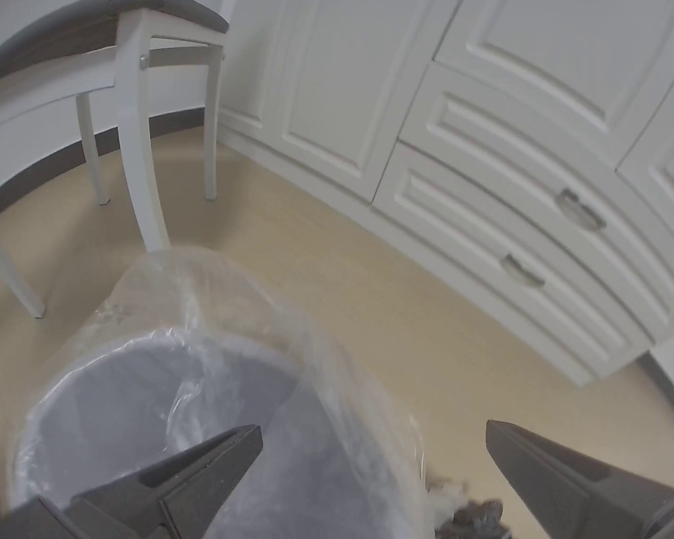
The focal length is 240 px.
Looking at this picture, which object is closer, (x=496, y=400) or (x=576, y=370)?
(x=496, y=400)

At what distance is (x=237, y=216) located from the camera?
61.2 cm

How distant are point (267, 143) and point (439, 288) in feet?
2.28

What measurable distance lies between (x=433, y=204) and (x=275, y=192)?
1.509 feet

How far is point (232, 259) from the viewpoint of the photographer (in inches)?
19.94

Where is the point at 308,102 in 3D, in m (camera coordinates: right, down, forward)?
(-0.084, -0.448, 0.603)

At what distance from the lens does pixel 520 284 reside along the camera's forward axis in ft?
1.53

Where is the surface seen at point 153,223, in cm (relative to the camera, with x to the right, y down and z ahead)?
(-22.2, -6.2, 26.4)

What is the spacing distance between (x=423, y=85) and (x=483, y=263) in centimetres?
40.6

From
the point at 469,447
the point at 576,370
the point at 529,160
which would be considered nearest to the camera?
the point at 469,447

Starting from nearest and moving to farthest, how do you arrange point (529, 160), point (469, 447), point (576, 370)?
point (469, 447), point (529, 160), point (576, 370)

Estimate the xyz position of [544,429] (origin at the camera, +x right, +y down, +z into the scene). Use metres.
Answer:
(0.447, 0.338, 0.342)

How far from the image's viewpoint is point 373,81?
18.83 inches

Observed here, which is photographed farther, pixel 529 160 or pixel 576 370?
pixel 576 370

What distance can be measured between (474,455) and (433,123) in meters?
0.64

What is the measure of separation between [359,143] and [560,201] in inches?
18.14

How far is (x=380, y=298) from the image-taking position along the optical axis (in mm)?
517

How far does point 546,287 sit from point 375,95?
57.2 centimetres

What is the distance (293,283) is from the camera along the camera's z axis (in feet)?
1.62

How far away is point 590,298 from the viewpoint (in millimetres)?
359

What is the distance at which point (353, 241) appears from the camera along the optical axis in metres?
0.64

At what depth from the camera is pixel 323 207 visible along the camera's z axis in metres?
0.73
